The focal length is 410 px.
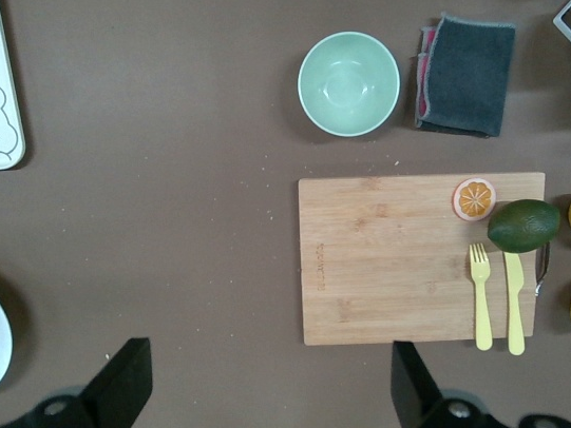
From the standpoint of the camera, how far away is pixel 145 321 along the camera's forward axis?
1.975 ft

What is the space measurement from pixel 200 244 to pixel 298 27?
31.6 centimetres

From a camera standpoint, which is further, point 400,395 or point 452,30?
point 452,30

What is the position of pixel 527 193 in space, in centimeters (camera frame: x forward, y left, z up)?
(52.6, -32.1, 2.7)

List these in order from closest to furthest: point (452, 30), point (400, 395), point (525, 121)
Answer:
point (400, 395)
point (452, 30)
point (525, 121)

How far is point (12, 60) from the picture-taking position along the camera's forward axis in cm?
53.4

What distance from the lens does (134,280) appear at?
59.0cm

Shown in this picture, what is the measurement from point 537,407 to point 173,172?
64.0 cm

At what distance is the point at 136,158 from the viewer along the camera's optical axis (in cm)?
55.4

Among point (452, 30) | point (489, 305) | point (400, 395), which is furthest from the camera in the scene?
point (489, 305)

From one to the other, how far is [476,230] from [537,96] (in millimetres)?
193

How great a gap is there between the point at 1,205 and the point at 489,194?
662 mm

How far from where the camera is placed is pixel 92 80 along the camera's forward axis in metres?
0.535

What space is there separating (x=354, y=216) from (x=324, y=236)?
0.048 metres

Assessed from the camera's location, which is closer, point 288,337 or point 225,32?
point 225,32

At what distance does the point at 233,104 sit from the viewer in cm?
53.4

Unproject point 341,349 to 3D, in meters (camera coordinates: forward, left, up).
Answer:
(0.599, -0.082, -0.198)

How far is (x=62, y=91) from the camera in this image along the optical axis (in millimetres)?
539

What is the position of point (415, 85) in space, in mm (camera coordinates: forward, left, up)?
(519, -169, 167)

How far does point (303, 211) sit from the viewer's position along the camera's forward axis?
0.545 metres

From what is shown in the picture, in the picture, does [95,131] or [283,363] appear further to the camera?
[283,363]

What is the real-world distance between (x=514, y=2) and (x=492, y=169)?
0.213m

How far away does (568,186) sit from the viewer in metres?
0.537
